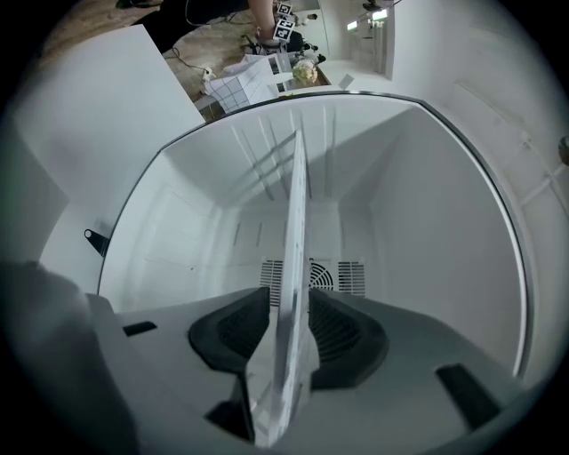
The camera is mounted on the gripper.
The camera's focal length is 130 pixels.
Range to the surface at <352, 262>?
That's 232 mm.
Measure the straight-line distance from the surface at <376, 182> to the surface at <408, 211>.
Approximately 90 mm.
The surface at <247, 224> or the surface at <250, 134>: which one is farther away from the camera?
The surface at <247, 224> is more distant.
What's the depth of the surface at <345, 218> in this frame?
270 mm, roughly.
